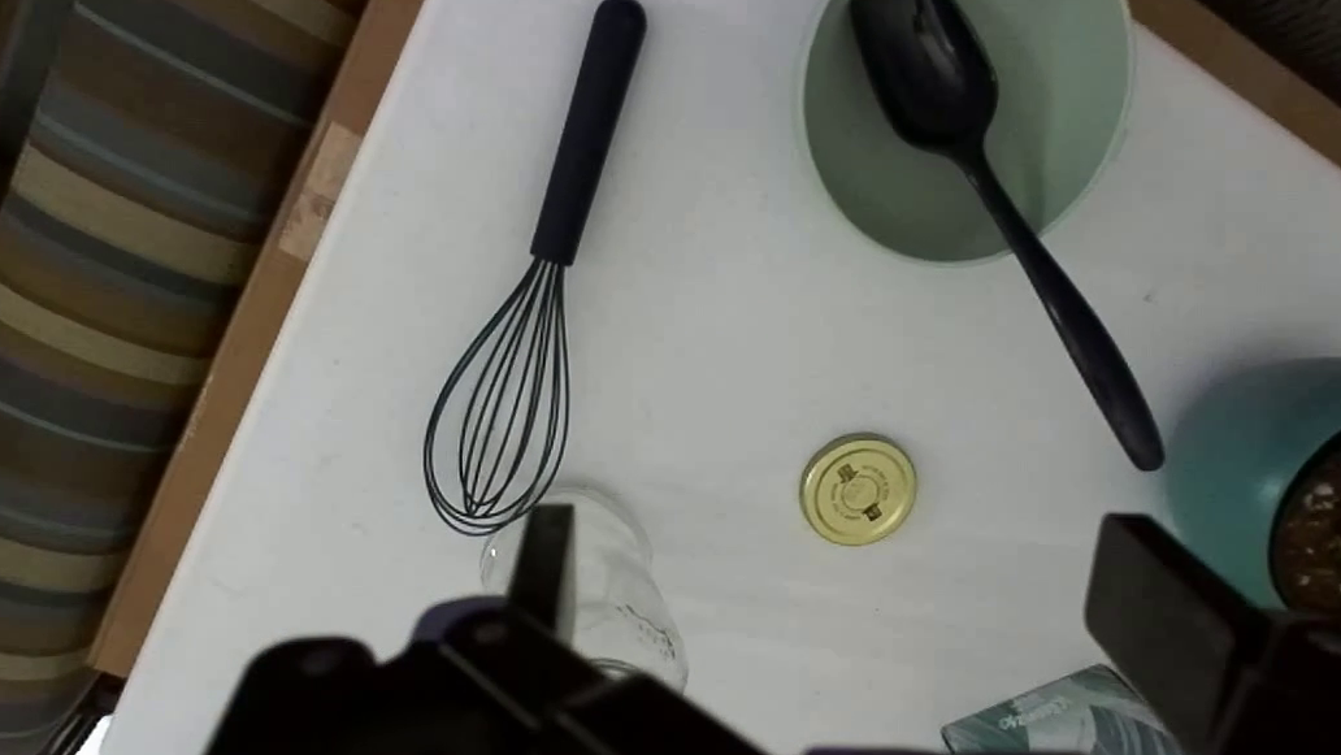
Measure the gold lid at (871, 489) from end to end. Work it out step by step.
True size ≈ 6.4 cm
Edge pixels: (802, 489), (915, 489)
Size in pixels = 915 - 802 = 113 px
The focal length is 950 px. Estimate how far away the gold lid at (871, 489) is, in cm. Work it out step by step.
Distance = focal length × true size / size in pixels = 950 × 6.4 / 113 = 53.8 cm
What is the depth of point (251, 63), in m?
0.477
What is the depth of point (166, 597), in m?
0.512
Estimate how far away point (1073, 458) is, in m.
0.554
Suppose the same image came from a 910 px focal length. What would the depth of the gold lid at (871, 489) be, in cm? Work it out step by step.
Distance = focal length × true size / size in pixels = 910 × 6.4 / 113 = 51.5 cm
